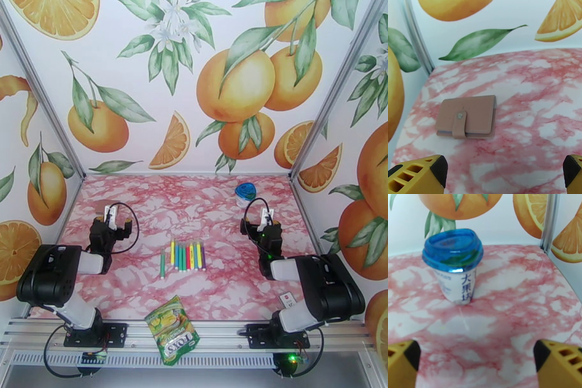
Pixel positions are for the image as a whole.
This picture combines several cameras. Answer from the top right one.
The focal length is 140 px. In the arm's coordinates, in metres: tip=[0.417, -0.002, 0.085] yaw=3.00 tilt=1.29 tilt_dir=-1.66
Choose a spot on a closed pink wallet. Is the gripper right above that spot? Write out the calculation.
Closed pink wallet: pixel (466, 116)
Going straight down, the gripper lands at: (517, 182)
Gap right in the picture ≈ -0.074 m
Gap up in the picture ≈ 0.101 m
Picture right, in the arm's axes = (cos(yaw), sin(yaw)) = (cos(3.00), sin(3.00)) = (-0.990, 0.141)
Picture up, in the arm's axes = (-sin(yaw), cos(yaw)) = (-0.141, -0.990)
Move = gap right * picture right + gap up * picture up = -0.074 * (-0.990, 0.141) + 0.101 * (-0.141, -0.990) = (0.059, -0.110) m
New position = tip + move = (0.417, -0.002) + (0.059, -0.110) = (0.476, -0.112) m
Distance to move = sqrt(0.059^2 + (-0.110)^2) = 0.125 m
Lined up (within 0.02 m)? 0.125 >= 0.02, so no
